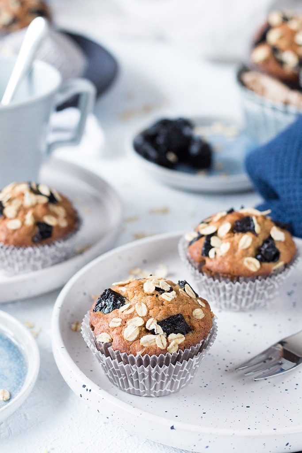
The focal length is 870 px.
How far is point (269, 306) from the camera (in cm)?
54.8
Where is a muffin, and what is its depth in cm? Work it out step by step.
Pixel: (149, 334)
Edge pixels: (82, 332), (213, 335)
Size in pixels = sqrt((213 - 82)^2 + (335 - 332)^2) = 131 px
True size ≈ 7.3 cm
Depth = focal length * true size / size in pixels = 870 * 7.3 / 131 = 48.5 cm
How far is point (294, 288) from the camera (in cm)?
56.1
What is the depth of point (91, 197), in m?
0.65
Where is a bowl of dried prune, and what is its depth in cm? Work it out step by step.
Pixel: (193, 153)
Edge pixels: (128, 142), (243, 161)
Size in pixels = sqrt((243 - 128)^2 + (161 - 142)^2) = 117 px
True size ≈ 9.4 cm
Depth = focal length * true size / size in pixels = 870 * 9.4 / 117 = 69.9 cm
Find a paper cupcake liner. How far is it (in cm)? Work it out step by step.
Pixel: (148, 366)
Edge pixels: (97, 358), (197, 369)
Size in pixels = sqrt((197 - 97)^2 + (369 - 358)^2) = 101 px
True size ≈ 5.6 cm
Depth = focal length * true size / size in pixels = 870 * 5.6 / 101 = 48.2 cm
